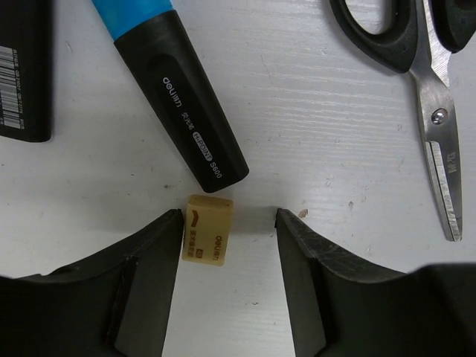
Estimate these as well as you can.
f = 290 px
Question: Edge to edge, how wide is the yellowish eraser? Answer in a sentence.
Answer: For the yellowish eraser, the width is 0.8 inches.

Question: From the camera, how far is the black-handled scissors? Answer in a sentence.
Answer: The camera depth at the black-handled scissors is 4.4 inches.

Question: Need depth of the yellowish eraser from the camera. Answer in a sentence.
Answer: The range from the camera to the yellowish eraser is 5.4 inches.

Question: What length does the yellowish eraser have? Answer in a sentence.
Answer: Measured along its longest side, the yellowish eraser is about 1.3 inches.

